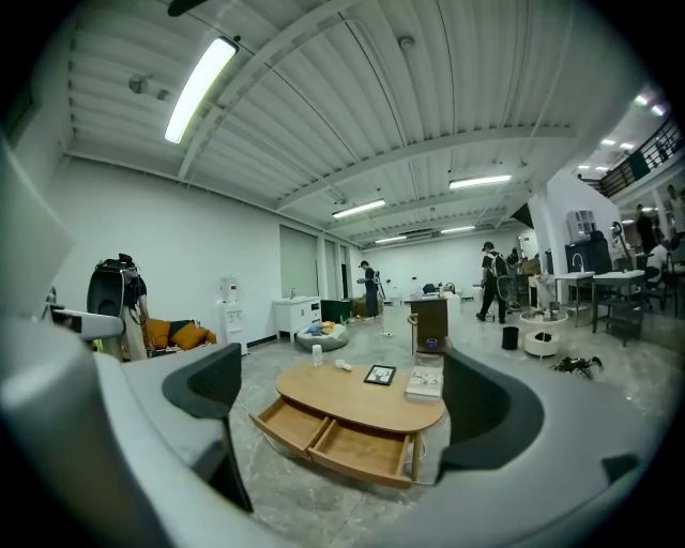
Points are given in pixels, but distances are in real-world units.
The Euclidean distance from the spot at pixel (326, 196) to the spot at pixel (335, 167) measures 0.91 m.
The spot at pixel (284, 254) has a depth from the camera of 3.77 m.
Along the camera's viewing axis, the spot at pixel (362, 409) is 0.61 m out.
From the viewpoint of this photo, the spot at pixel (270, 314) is 3.04 m away.
